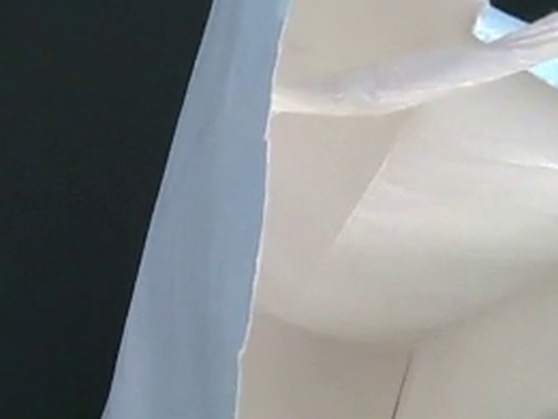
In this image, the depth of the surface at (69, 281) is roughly 39.1 cm.
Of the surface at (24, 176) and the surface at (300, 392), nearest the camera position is the surface at (300, 392).
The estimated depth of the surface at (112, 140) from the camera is 42.9 cm.
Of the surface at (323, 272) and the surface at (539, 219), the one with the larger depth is the surface at (323, 272).
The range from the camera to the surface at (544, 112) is 22.0 cm.
